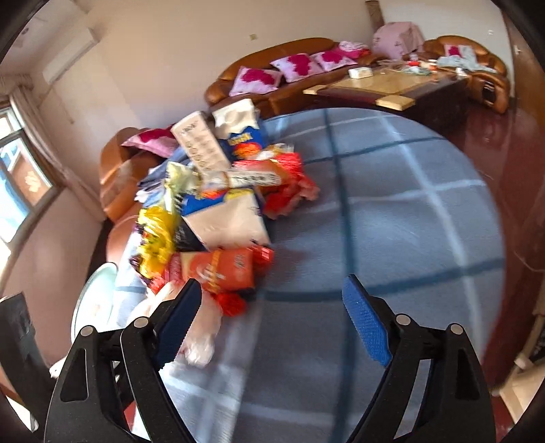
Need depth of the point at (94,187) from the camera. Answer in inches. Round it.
It's 82 inches away.

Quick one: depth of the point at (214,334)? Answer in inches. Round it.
I'd estimate 6 inches.

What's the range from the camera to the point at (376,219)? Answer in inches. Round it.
The point at (376,219) sits about 8 inches away.

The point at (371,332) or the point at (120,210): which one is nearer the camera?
Looks like the point at (371,332).

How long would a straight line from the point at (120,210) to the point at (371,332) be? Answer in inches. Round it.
roughly 57 inches

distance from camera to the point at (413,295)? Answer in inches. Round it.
Its depth is about 5 inches.

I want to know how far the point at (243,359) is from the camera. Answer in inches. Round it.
Roughly 6 inches.

